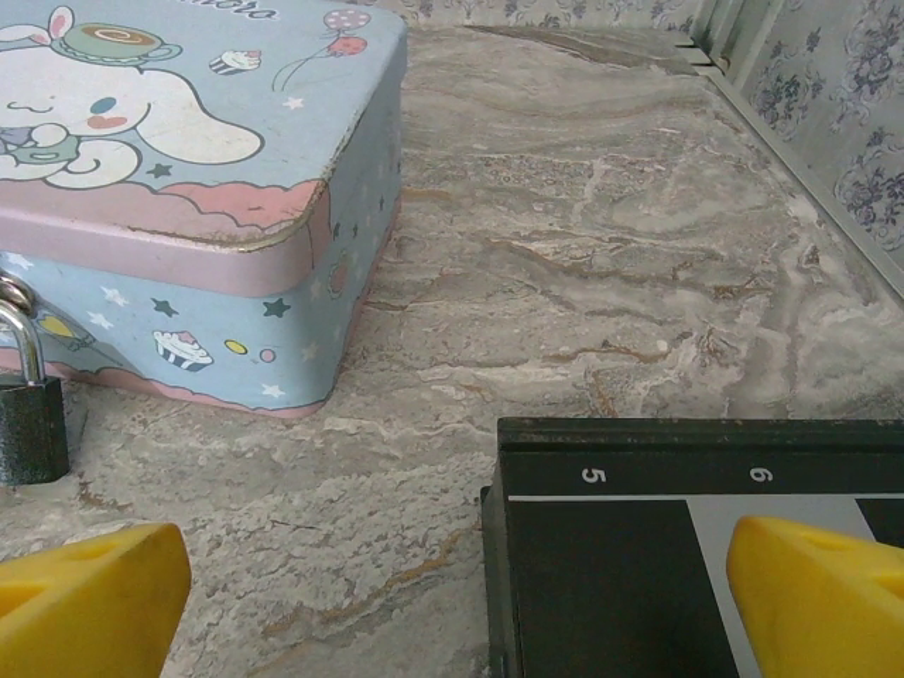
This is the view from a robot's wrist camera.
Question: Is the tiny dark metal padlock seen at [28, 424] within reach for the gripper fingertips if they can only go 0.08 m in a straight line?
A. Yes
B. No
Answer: B

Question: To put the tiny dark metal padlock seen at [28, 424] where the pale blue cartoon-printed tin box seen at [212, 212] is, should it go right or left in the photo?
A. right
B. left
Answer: A

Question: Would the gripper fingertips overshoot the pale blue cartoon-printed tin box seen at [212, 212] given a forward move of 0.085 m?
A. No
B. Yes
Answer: B

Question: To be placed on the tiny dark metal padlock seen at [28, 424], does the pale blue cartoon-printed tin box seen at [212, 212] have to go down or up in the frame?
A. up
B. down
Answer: B

